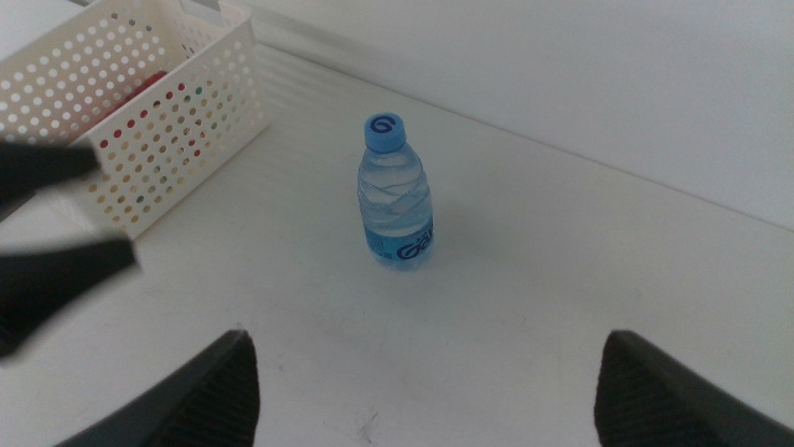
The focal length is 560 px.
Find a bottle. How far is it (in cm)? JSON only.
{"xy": [395, 206], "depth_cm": 47.3}
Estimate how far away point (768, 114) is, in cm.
48.3
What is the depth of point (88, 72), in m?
0.64
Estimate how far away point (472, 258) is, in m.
0.55
